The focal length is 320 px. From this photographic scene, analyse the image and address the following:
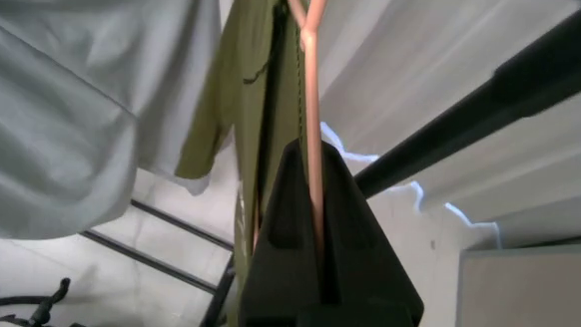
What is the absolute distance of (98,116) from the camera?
385 millimetres

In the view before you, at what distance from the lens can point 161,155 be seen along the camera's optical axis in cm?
54.4

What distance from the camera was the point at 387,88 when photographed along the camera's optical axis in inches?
36.69

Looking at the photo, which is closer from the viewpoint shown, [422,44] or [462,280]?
[422,44]

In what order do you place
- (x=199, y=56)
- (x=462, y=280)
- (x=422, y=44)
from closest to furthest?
(x=199, y=56) → (x=422, y=44) → (x=462, y=280)

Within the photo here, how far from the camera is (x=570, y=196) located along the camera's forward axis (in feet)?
3.290

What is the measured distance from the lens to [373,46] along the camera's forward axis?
2.702 ft

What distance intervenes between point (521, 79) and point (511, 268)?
4.408 feet

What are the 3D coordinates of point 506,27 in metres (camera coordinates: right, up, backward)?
(0.452, 0.285, -0.671)

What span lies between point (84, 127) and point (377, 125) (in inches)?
35.32

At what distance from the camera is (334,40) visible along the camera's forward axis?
2.695ft

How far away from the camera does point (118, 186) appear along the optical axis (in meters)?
0.574

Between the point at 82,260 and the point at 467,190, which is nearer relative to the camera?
the point at 82,260

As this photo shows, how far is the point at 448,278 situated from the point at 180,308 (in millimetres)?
1019

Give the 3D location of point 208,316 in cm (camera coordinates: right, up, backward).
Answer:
(-25.3, -46.8, -98.3)

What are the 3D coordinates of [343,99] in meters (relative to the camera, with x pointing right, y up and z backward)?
(0.172, 0.210, -1.040)

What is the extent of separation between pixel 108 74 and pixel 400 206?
1.238 m

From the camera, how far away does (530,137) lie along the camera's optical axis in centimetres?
86.3

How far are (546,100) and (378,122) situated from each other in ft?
3.308

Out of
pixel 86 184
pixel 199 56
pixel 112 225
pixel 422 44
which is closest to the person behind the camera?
pixel 199 56

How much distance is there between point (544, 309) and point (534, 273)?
0.115m

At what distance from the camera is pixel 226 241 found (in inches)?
42.55

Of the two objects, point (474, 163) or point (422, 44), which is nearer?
point (422, 44)
